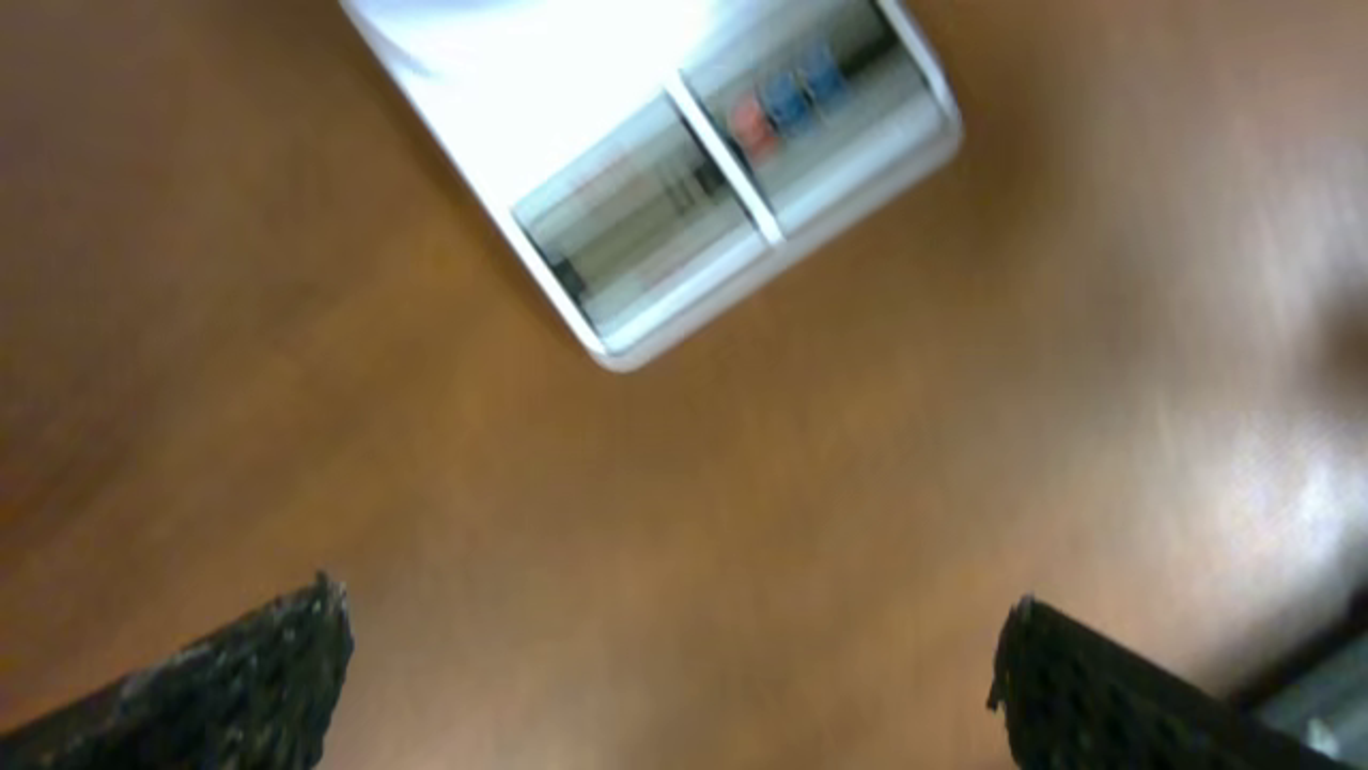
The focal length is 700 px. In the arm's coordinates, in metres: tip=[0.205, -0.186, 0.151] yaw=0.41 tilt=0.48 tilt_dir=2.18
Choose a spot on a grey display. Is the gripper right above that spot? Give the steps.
Grey display: at (644, 214)
Going straight down, the gripper lands at: (725, 484)
Error right in the picture ≈ -0.028 m
Error up in the picture ≈ 0.094 m
Picture right, in the arm's axes = (cos(yaw), sin(yaw)) = (cos(0.41), sin(0.41)) = (0.917, 0.399)
Picture up, in the arm's axes = (-sin(yaw), cos(yaw)) = (-0.399, 0.917)
Move = error right × picture right + error up × picture up = -0.028 × (0.917, 0.399) + 0.094 × (-0.399, 0.917) = (-0.063, 0.075) m
Goal = tip + move = (0.205, -0.186) + (-0.063, 0.075) = (0.142, -0.111) m
Distance to move = √((-0.063)² + 0.075²) = 0.098 m
Lined up (within 0.02 m)? 0.098 ≥ 0.02, so no
